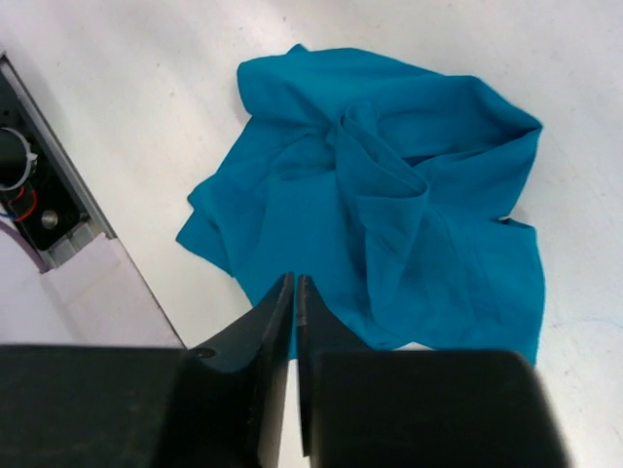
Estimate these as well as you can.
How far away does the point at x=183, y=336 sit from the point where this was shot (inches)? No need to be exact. The point at x=183, y=336 sits about 15 in away.
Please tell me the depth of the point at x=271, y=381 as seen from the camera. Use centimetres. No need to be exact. About 4 cm from the camera.
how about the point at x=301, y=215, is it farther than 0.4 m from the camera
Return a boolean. False
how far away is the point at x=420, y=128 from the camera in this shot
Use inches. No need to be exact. Around 12 in.
